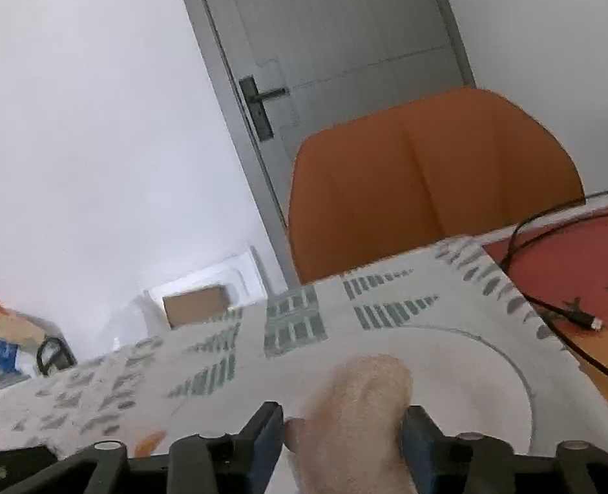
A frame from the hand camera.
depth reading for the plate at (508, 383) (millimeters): 210
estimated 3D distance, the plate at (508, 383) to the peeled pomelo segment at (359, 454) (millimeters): 130
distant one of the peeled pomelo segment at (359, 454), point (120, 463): peeled pomelo segment at (359, 454)
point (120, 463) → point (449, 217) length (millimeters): 767
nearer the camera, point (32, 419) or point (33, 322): point (32, 419)
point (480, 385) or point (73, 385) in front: point (480, 385)
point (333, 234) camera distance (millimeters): 748
